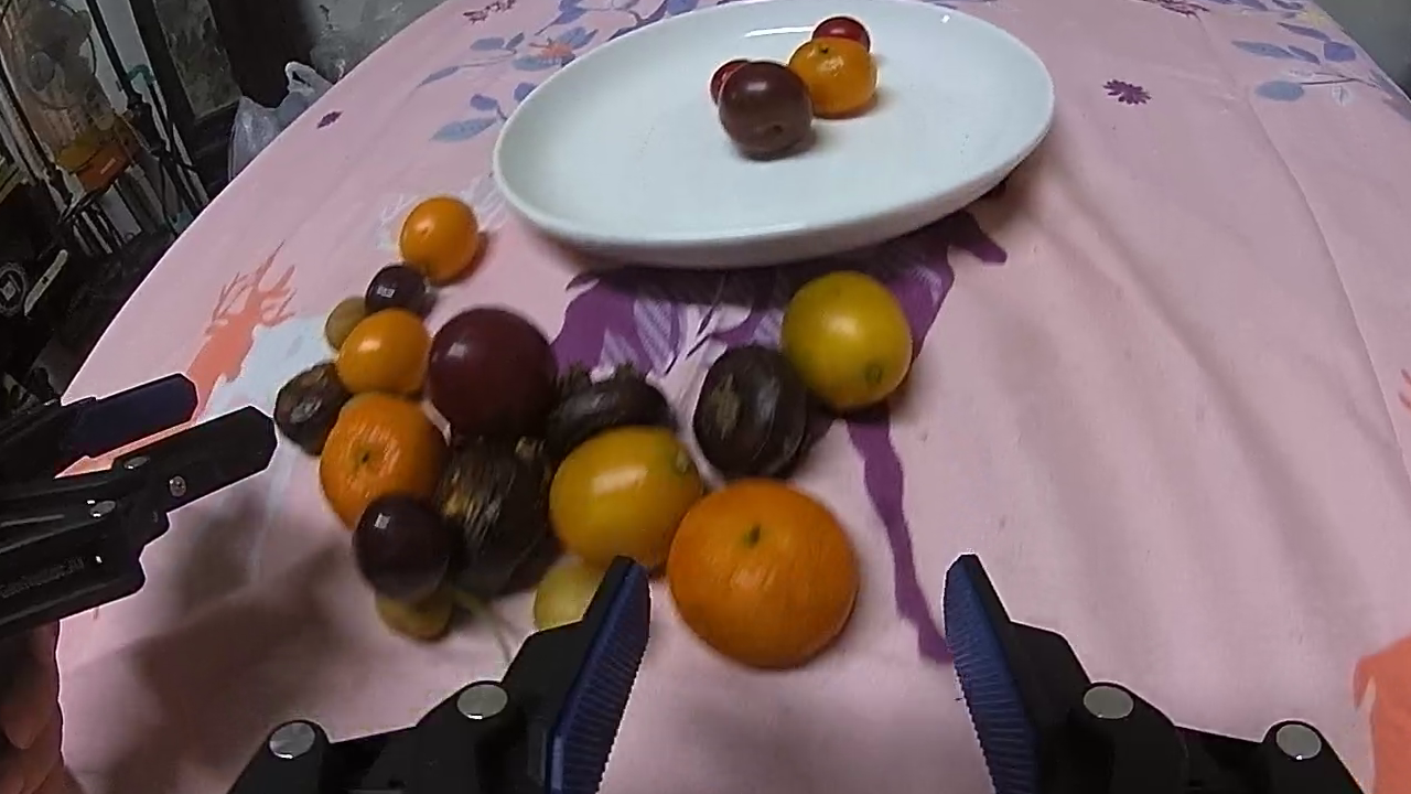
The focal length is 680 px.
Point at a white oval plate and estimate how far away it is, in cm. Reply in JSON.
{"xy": [616, 169], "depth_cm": 30.0}
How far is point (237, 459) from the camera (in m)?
0.139
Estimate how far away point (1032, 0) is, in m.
0.407
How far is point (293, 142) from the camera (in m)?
0.429
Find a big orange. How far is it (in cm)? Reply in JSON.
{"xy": [764, 571], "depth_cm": 14.0}
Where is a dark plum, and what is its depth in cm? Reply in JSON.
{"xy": [764, 107], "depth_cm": 26.6}
